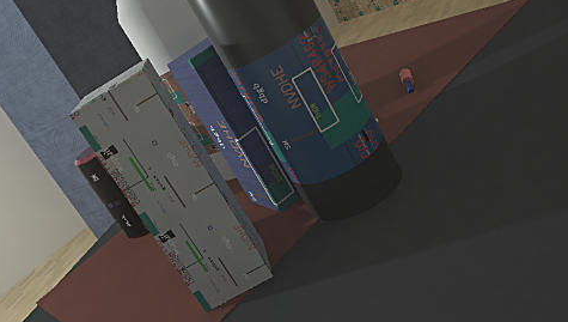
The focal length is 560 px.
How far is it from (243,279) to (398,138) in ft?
0.723

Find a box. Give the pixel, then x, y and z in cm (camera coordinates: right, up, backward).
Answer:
[173, 184], at (-8.4, -1.8, -42.5)

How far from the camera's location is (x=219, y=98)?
511mm

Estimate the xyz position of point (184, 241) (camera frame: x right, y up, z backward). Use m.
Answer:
(-0.078, -0.064, -0.441)

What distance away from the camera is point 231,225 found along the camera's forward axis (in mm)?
443

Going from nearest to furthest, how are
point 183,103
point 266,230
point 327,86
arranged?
1. point 327,86
2. point 266,230
3. point 183,103

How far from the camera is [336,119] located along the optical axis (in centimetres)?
45.7

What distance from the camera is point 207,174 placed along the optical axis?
16.80 inches

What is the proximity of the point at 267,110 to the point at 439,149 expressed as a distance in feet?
0.533

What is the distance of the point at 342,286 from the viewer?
41.3cm

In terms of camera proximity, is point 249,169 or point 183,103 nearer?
point 249,169

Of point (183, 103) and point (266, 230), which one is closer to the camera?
point (266, 230)

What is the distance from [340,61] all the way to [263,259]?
0.170 m

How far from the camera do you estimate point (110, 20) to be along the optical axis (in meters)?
2.399

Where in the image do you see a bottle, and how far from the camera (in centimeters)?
(278,49), 43.0 centimeters

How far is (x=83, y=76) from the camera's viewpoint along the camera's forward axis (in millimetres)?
2197

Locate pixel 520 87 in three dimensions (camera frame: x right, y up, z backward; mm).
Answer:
(209, 65, -545)

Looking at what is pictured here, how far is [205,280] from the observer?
17.90 inches

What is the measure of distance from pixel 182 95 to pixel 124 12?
11.5cm
